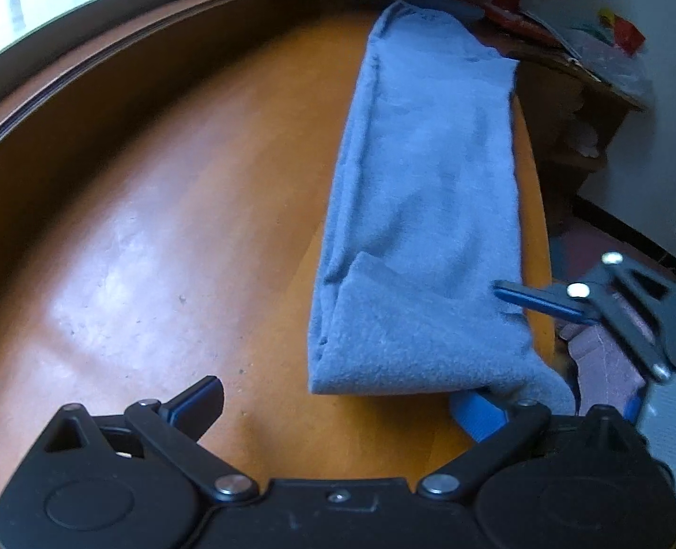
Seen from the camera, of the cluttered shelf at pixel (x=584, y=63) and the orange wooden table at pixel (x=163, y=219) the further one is the cluttered shelf.
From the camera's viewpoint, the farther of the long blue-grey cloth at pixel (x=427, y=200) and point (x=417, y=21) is point (x=417, y=21).
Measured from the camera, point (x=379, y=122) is 29.3 cm away.
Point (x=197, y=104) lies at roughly 31.7 cm from the camera.
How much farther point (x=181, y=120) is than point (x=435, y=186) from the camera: 5.0 cm.
